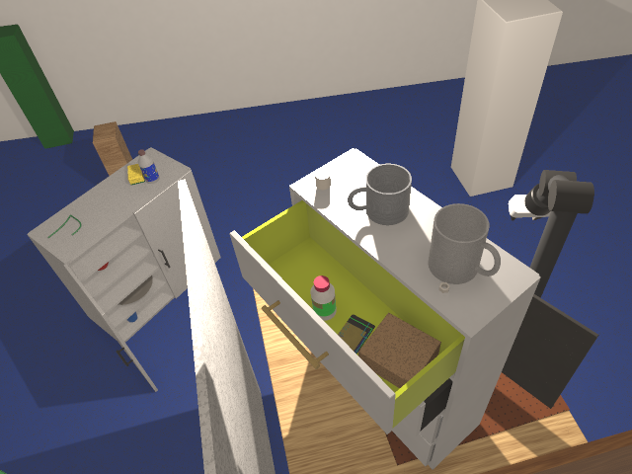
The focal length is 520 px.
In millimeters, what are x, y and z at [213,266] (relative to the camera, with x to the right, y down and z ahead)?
(-330, 94, 1666)

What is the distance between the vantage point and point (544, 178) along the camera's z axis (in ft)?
4.123

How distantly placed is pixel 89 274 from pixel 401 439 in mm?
1606

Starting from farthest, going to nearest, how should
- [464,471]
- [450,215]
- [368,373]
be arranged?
[464,471], [450,215], [368,373]

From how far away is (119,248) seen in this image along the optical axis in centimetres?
238.7

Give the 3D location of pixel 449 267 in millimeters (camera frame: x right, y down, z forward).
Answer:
(221, 50, 853)

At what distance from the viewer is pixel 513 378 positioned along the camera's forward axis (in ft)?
4.379

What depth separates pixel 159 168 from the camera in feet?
8.335

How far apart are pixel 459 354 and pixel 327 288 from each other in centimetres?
26.4

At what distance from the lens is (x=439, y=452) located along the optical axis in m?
1.221

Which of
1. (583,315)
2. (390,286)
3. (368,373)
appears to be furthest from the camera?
(583,315)

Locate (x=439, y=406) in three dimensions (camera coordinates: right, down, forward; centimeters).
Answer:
(24.6, 33.6, 102.2)

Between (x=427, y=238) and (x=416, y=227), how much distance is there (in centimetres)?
3.3

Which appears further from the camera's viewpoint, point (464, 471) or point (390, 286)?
point (464, 471)

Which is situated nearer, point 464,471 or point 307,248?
point 307,248

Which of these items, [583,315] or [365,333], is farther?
[583,315]

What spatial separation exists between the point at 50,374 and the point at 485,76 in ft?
8.810

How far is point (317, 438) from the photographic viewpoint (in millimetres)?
1371

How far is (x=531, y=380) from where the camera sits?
1277 mm

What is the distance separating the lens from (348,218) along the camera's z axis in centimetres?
100.4

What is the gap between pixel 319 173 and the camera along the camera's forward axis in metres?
1.053

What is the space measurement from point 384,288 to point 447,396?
0.246 m

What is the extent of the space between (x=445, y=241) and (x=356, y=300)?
0.989ft
